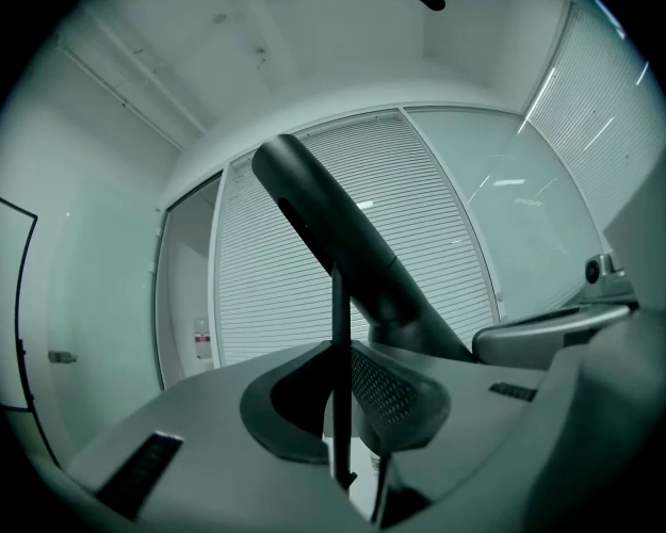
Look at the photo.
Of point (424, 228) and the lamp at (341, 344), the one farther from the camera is point (424, 228).
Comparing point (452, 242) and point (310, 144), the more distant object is point (310, 144).
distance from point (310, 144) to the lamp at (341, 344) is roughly 105cm
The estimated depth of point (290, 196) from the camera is 11cm.
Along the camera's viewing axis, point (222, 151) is 96cm out.
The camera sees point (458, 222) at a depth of 55cm.
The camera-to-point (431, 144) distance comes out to 61cm.
